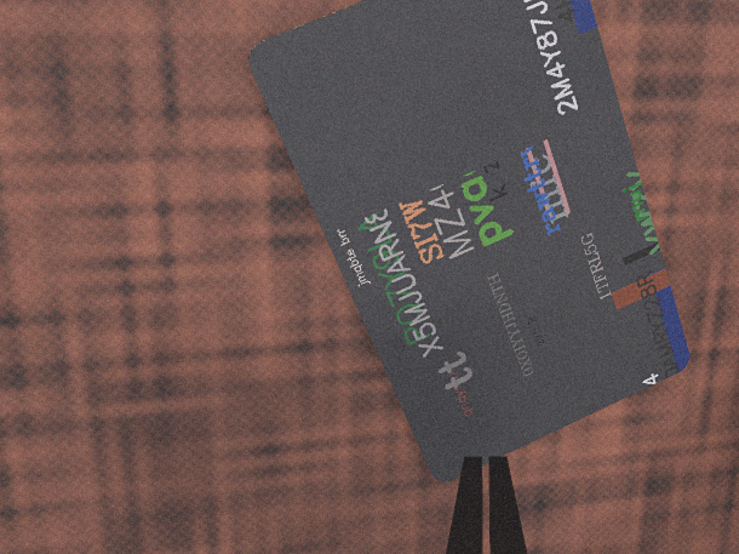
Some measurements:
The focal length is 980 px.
### For the surface at (238, 538), what's the left/right correction for the gripper? Tell me briefly.
Roughly 4.4cm to the left for the surface at (238, 538).

### What's the distance to the surface at (238, 538) from the camera position? Tell me briefly.
17.5cm or so.

### quick check: the surface at (15, 553) left or right of the tool tip
Tell me briefly.
Easy: left.

